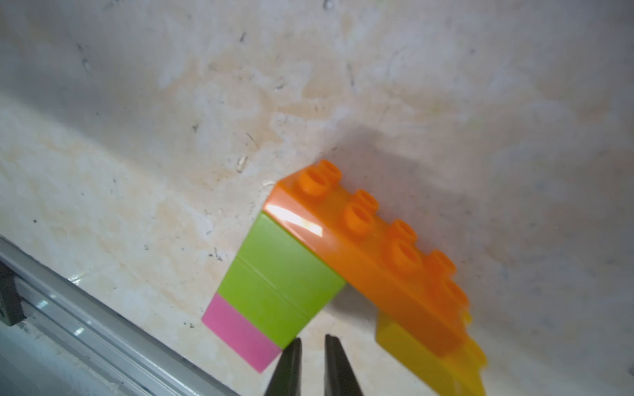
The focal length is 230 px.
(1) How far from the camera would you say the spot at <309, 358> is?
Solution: Around 4.7 inches
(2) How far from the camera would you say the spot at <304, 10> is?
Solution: Around 3.0 inches
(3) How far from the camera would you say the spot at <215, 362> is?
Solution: Around 5.8 inches
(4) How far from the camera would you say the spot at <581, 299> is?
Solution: Around 2.9 inches
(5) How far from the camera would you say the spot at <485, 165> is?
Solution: Around 2.8 inches
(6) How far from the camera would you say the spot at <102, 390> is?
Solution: Around 8.7 inches
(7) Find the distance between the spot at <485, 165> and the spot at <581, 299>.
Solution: Around 2.0 inches
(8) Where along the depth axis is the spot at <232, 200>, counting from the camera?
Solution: Around 4.2 inches
